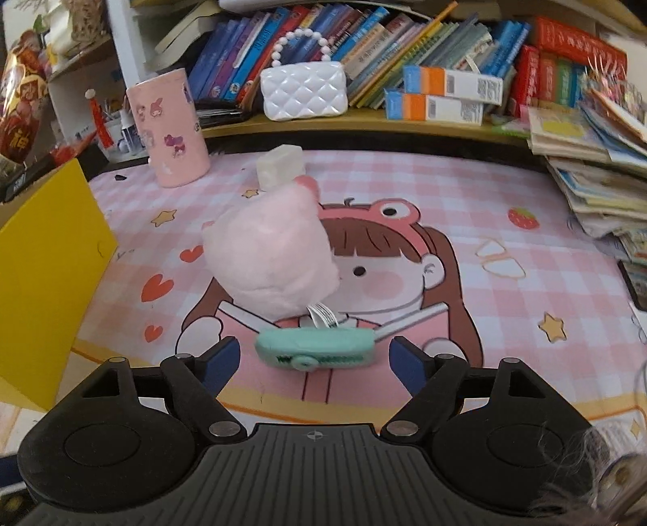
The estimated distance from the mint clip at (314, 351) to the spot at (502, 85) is 16.4 inches.
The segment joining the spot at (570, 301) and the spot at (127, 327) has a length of 14.0 inches.
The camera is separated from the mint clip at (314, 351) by 6.2 inches.
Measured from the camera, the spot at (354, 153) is 15.3 inches away.
